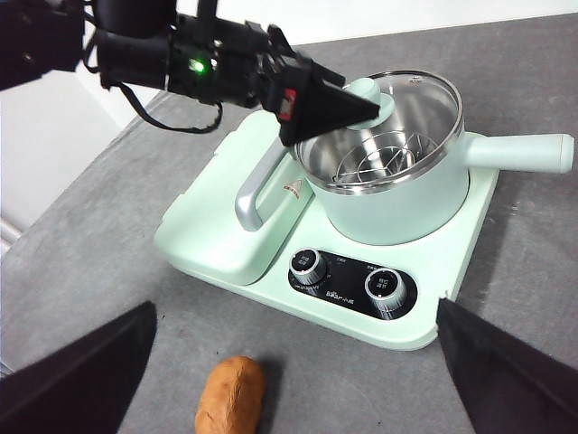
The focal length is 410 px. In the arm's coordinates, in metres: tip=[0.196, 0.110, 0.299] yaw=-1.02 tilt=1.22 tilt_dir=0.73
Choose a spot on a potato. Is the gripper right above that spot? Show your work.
Potato: at (229, 404)
Going straight down, the gripper lands: below the picture
Gap right in the picture ≈ -0.167 m
Gap up in the picture ≈ 0.080 m
Picture right, in the arm's axes = (cos(yaw), sin(yaw)) = (cos(-1.02), sin(-1.02)) = (0.523, -0.852)
Picture up, in the arm's axes = (-sin(yaw), cos(yaw)) = (0.852, 0.523)
Move = gap right * picture right + gap up * picture up = -0.167 * (0.523, -0.852) + 0.080 * (0.852, 0.523) = (-0.019, 0.184) m
Goal = tip + move = (0.196, 0.110) + (-0.019, 0.184) = (0.177, 0.294) m
Length of the move = sqrt((-0.019)^2 + 0.184^2) = 0.185 m
Lined up (within 0.02 m)? 0.185 >= 0.02, so no
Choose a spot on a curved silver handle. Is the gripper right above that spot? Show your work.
Curved silver handle: at (246, 202)
Going straight down, the gripper lands: below the picture
Gap right in the picture ≈ -0.122 m
Gap up in the picture ≈ 0.248 m
Picture right, in the arm's axes = (cos(yaw), sin(yaw)) = (cos(-1.02), sin(-1.02)) = (0.523, -0.852)
Picture up, in the arm's axes = (-sin(yaw), cos(yaw)) = (0.852, 0.523)
Move = gap right * picture right + gap up * picture up = -0.122 * (0.523, -0.852) + 0.248 * (0.852, 0.523) = (0.147, 0.234) m
Goal = tip + move = (0.196, 0.110) + (0.147, 0.234) = (0.343, 0.344) m
Length of the move = sqrt(0.147^2 + 0.234^2) = 0.276 m
Lined up (within 0.02 m)? 0.276 >= 0.02, so no
